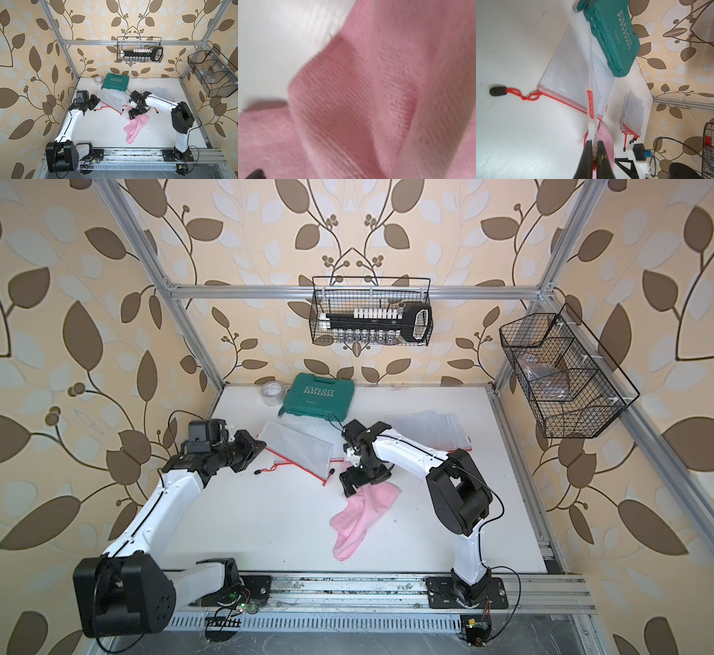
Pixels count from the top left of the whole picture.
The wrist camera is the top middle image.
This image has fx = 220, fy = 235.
Which is more close to camera, point (x=291, y=145) or point (x=413, y=97)?
(A) point (x=291, y=145)
(B) point (x=413, y=97)
B
farther from camera: point (x=243, y=28) or the pink cloth located at (x=433, y=20)?
(A) the pink cloth located at (x=433, y=20)
(B) point (x=243, y=28)
B
Of point (x=374, y=78) and point (x=274, y=123), which sits deeper in the scene?
(A) point (x=374, y=78)
(B) point (x=274, y=123)
B
